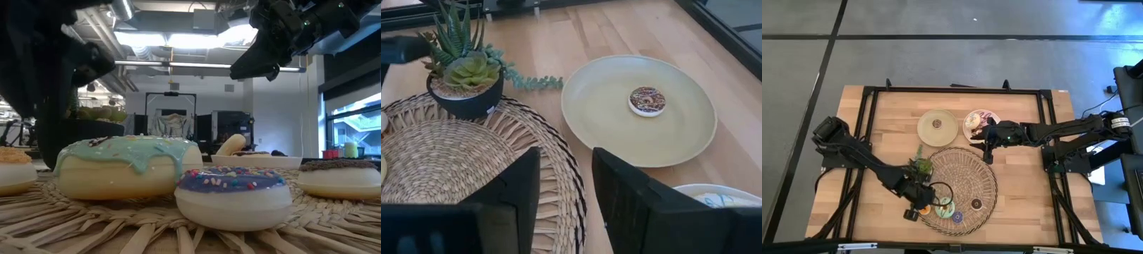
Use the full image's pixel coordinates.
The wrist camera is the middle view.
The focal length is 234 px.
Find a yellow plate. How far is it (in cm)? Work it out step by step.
Location: (616, 132)
Endpoints: (567, 81), (713, 139)
Size in the image = √((713 - 567)² + (139 - 81)²) = 157 px
Real size ≈ 19.7 cm
Distance from the camera = focal length · real size / size in the image = 234 · 19.7 / 157 = 29.4 cm
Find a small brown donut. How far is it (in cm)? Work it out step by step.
Location: (646, 100)
Endpoints: (628, 101), (665, 101)
Size in the image = 665 - 628 = 37 px
Real size ≈ 4.8 cm
Distance from the camera = focal length · real size / size in the image = 234 · 4.8 / 37 = 30.4 cm
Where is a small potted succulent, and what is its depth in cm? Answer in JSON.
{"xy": [465, 75], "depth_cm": 28.2}
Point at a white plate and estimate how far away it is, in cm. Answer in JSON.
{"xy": [723, 200], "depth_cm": 21.7}
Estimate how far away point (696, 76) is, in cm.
36.6
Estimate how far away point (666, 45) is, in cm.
41.9
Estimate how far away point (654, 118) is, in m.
0.32
